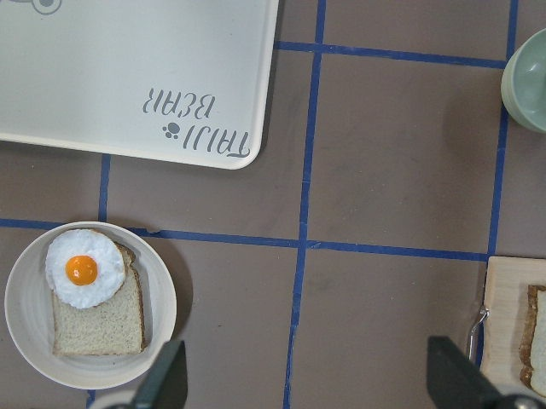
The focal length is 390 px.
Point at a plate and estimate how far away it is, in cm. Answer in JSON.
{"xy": [27, 302], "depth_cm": 46.7}
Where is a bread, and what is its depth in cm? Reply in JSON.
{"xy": [533, 341], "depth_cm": 47.4}
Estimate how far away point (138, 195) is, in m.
0.48
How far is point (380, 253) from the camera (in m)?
0.49
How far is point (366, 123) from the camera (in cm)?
48.1
